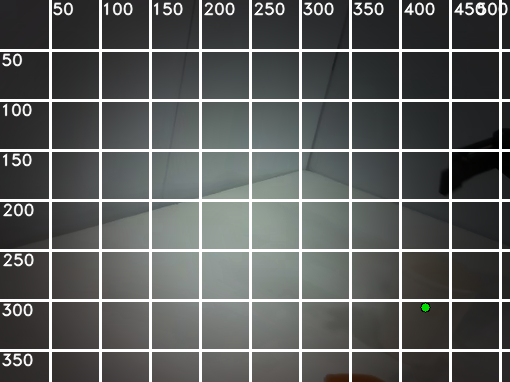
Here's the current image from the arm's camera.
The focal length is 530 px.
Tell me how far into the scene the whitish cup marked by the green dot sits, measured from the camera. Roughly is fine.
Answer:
17 in
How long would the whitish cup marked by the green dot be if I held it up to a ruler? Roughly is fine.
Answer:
4 in
